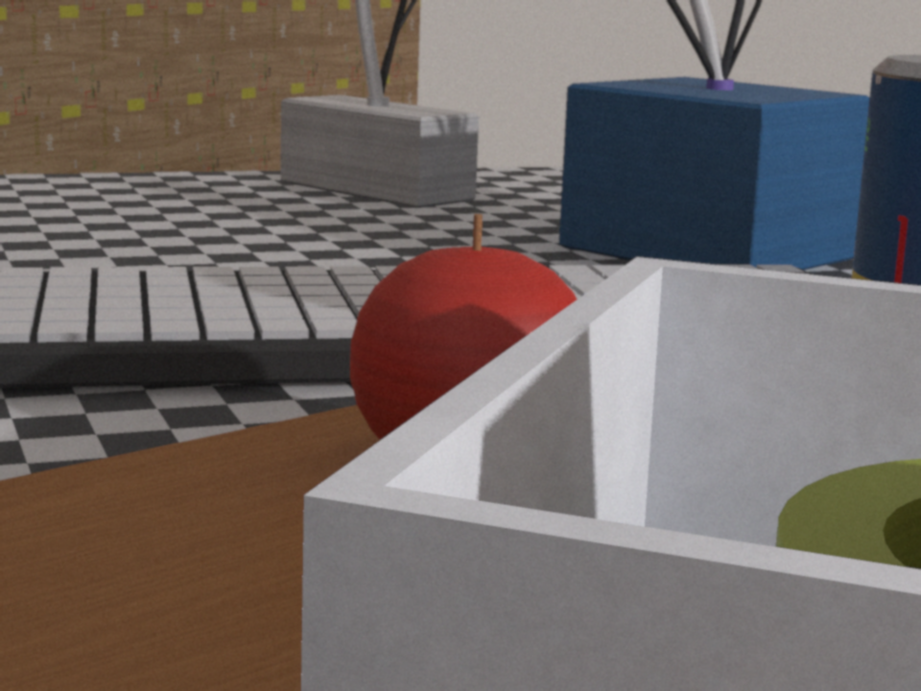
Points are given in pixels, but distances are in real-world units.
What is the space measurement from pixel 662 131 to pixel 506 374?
0.511 metres

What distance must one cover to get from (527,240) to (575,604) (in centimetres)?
64.8

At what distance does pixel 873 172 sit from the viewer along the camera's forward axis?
486 mm

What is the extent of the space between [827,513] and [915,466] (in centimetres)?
3.9

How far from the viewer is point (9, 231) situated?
826 millimetres

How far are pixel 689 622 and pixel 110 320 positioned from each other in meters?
0.391

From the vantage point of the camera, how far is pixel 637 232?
2.639ft

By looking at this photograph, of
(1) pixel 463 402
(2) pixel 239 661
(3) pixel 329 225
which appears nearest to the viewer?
(1) pixel 463 402

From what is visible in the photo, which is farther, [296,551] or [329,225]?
[329,225]

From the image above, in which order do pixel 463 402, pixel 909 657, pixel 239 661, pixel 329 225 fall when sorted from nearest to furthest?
1. pixel 909 657
2. pixel 463 402
3. pixel 239 661
4. pixel 329 225

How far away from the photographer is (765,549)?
0.213 metres

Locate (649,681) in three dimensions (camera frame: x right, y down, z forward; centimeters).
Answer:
(2.5, 4.5, 21.5)

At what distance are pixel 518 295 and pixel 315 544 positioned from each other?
8.67 inches

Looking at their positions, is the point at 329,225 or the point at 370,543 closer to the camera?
the point at 370,543

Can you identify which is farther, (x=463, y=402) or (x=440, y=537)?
(x=463, y=402)

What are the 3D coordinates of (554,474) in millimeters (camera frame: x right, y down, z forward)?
(19, 26, 323)

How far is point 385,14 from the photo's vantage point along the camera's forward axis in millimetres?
5499

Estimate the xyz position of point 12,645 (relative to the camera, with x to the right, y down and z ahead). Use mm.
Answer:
(-97, 65, 348)

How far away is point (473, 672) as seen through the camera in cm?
22.4

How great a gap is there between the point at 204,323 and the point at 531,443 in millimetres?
291

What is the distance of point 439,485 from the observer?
0.256m

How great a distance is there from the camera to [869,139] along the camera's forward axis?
0.490 metres

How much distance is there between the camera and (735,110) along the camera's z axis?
0.755m
